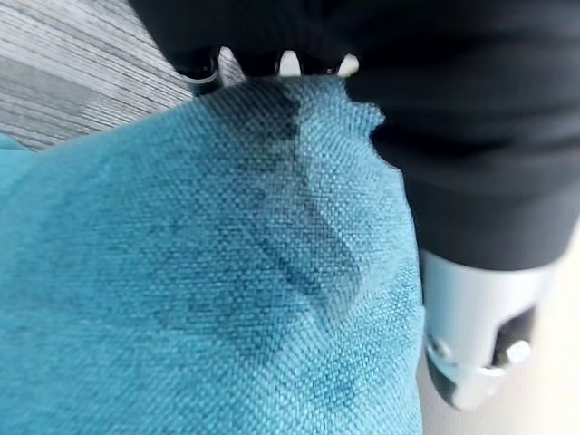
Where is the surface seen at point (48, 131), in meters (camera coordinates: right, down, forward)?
(-0.284, -0.117, 0.325)

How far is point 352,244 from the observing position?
0.09 metres

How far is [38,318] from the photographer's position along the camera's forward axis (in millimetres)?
95

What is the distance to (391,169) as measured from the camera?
0.10 meters

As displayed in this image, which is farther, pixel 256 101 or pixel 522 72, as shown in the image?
pixel 256 101

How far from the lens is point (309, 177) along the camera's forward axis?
8.6 centimetres

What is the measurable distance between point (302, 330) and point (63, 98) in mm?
415

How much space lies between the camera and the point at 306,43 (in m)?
0.07

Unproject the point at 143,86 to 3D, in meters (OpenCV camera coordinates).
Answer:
(-0.207, -0.200, 0.386)

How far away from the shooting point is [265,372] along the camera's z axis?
3.03 inches

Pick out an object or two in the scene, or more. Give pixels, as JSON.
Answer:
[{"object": "cloth", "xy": [181, 272]}]

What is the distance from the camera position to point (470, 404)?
0.08 m

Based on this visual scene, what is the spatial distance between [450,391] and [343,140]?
8.0cm

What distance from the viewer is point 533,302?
6.0 centimetres

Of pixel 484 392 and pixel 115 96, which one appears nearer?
pixel 484 392

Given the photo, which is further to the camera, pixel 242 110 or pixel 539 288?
pixel 242 110

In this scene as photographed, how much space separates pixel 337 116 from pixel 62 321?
0.11 m
